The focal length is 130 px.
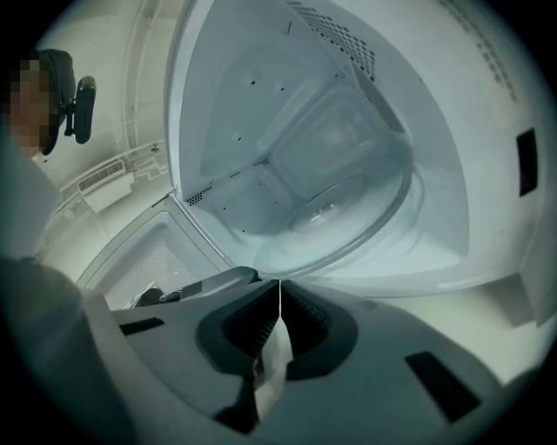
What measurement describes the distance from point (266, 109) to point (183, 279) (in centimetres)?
33.7

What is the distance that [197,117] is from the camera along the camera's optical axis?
0.093 meters

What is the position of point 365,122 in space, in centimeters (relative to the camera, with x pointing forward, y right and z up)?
(18.7, 15.6, 18.1)

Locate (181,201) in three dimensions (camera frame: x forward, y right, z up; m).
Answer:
(0.213, -0.190, 0.033)

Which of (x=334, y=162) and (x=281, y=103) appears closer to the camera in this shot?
(x=281, y=103)

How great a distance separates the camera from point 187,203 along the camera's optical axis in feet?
0.709

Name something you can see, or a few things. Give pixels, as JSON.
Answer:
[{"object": "plate", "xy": [348, 204]}]

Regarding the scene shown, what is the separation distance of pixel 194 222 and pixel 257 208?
0.503 ft

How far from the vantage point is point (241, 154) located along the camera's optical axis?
0.862 feet

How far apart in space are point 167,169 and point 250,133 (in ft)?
0.521

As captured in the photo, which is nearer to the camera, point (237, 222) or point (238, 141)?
point (238, 141)

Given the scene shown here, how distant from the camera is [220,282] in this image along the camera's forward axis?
11.4cm

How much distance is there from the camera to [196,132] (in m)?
0.109

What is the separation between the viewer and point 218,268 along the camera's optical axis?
224 millimetres

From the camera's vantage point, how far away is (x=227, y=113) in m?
0.128

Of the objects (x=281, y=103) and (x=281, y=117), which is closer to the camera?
(x=281, y=103)

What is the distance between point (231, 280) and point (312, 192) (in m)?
0.307

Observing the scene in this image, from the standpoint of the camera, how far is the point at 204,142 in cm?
13.7
